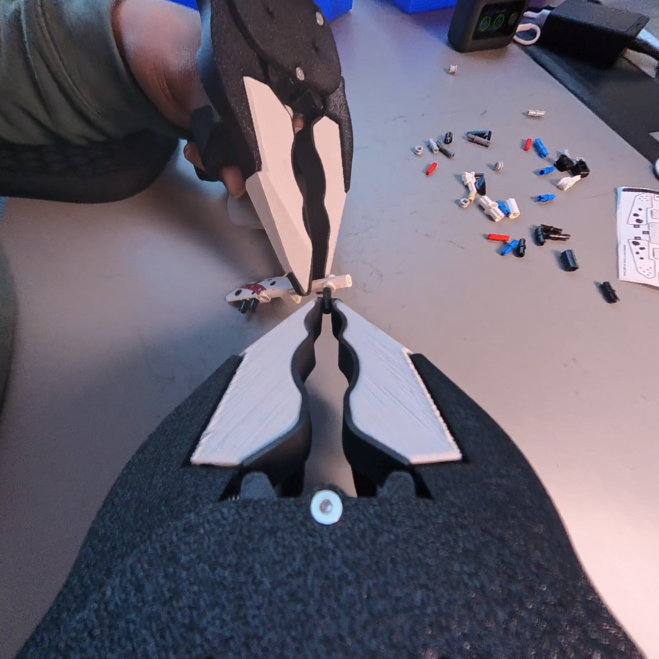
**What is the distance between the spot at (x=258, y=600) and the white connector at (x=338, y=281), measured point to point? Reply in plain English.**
Just about 13.8 cm.

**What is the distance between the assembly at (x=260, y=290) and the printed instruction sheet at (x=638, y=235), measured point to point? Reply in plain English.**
Just about 29.7 cm.

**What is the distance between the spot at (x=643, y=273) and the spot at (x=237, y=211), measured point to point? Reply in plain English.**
Just about 29.2 cm.

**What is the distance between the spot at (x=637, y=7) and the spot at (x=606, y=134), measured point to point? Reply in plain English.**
Just about 363.5 cm.

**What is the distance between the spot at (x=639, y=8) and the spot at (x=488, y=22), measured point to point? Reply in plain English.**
Just about 354.3 cm.

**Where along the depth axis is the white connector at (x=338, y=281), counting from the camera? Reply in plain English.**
I'd estimate 16.0 cm.

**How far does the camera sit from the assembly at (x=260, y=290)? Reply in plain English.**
About 18.4 cm from the camera.

